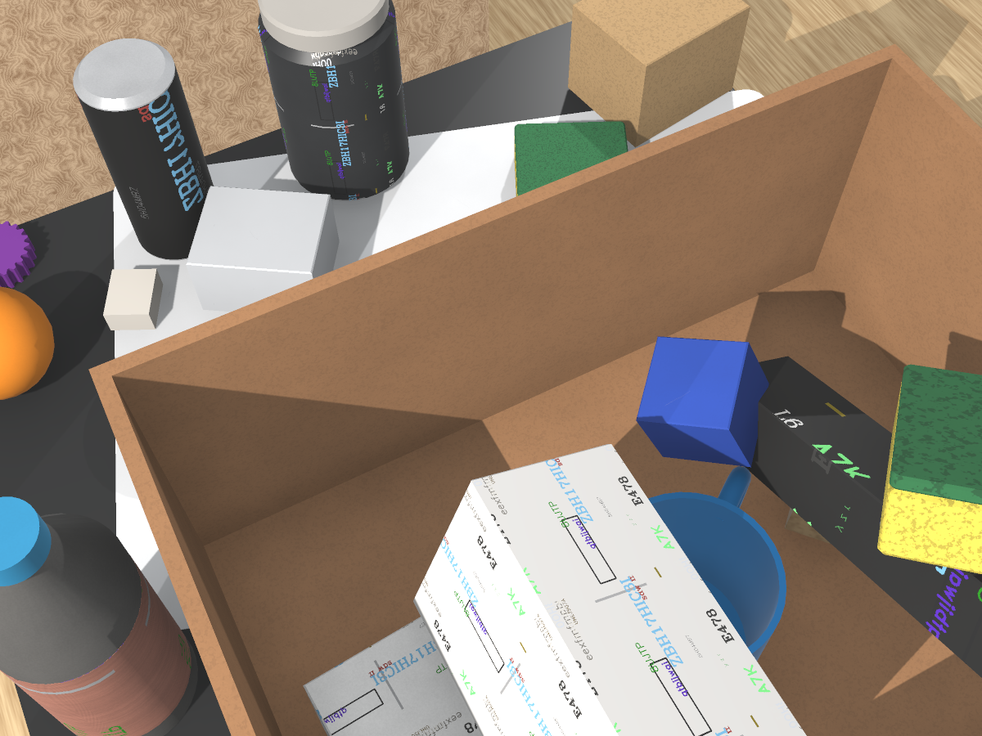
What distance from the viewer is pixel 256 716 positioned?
43.1 centimetres

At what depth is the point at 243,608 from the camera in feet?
1.922

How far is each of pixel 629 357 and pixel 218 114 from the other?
0.605 metres

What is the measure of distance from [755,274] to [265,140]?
329mm

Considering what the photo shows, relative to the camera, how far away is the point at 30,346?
24.66 inches

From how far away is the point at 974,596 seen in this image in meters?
0.444

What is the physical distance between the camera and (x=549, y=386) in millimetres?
649

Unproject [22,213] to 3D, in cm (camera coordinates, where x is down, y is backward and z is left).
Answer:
(-14.5, -108.6, 43.8)

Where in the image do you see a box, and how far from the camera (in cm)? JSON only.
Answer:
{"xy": [259, 244], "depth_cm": 65.7}

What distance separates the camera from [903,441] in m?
0.448

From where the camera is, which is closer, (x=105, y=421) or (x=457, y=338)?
(x=457, y=338)

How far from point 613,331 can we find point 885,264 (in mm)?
151

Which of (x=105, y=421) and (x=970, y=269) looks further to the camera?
(x=105, y=421)

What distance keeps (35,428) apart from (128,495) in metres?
0.073

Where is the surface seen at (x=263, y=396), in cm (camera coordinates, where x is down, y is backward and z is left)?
(1.3, -52.4, 10.3)

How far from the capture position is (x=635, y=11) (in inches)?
28.31

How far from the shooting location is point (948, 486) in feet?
1.373

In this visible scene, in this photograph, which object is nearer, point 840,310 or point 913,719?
point 913,719
